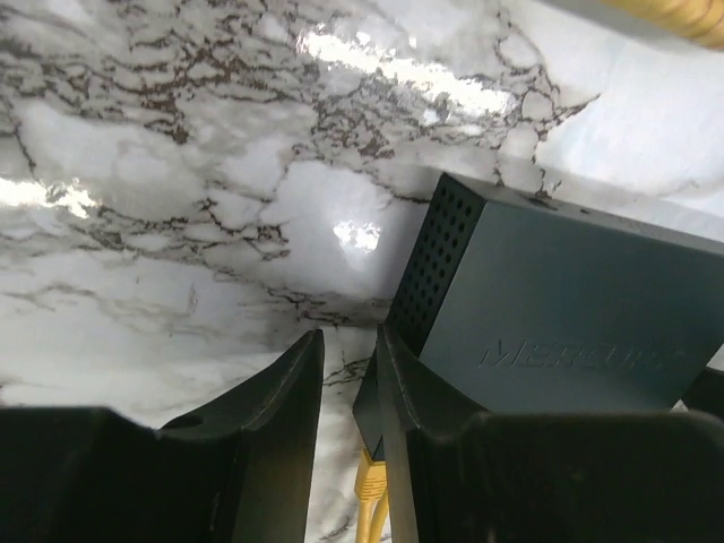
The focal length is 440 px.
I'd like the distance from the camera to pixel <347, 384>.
6.6 in
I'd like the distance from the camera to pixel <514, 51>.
4.9 in
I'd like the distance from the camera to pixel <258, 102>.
4.3 in
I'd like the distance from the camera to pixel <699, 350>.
7.6 in
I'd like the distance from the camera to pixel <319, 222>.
5.1 in
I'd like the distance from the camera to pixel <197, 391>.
5.8 in
